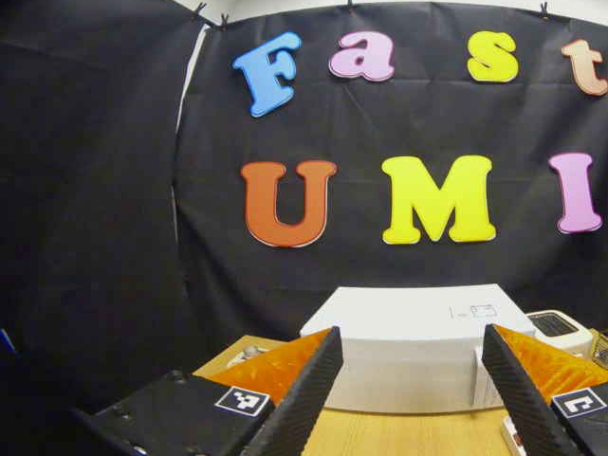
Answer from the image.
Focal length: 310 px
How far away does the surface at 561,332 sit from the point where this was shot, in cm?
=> 41.9 cm
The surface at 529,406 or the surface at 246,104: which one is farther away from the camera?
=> The surface at 246,104
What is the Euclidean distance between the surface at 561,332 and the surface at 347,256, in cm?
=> 62.5 cm
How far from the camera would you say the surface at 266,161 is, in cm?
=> 95.7 cm
